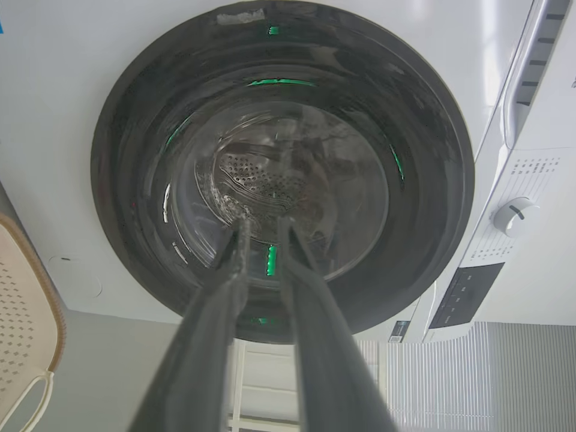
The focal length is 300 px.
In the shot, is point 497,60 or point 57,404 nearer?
point 497,60

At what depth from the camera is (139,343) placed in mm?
934

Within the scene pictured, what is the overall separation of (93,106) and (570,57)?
0.577 metres

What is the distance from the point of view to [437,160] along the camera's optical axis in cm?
35.1

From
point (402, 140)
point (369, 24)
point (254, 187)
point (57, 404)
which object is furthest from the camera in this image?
point (57, 404)

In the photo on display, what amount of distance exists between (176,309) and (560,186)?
0.612 metres

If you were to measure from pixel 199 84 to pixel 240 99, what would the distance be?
4.9cm

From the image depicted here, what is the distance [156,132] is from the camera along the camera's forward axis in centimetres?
36.0

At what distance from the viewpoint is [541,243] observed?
541 mm

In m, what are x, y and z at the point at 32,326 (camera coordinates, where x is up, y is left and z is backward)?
(-0.177, 0.407, -0.435)

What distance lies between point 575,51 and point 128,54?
0.508 meters

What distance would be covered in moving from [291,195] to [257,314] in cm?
21.0

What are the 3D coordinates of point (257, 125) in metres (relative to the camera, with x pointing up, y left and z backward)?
(0.125, 0.042, -0.399)

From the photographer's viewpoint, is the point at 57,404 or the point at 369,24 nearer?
the point at 369,24

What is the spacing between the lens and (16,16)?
1.039ft

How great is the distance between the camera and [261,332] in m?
0.500

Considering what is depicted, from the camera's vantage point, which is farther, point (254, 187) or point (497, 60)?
point (254, 187)

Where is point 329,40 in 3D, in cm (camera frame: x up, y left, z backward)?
(17.9, -4.2, -29.3)

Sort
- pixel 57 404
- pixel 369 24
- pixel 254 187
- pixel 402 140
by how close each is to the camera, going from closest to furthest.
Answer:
1. pixel 369 24
2. pixel 402 140
3. pixel 254 187
4. pixel 57 404

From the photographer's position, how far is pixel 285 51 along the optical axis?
0.302m

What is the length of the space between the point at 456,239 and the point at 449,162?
4.29 inches

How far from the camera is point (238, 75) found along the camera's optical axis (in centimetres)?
32.1

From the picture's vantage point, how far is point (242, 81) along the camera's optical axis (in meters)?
0.325
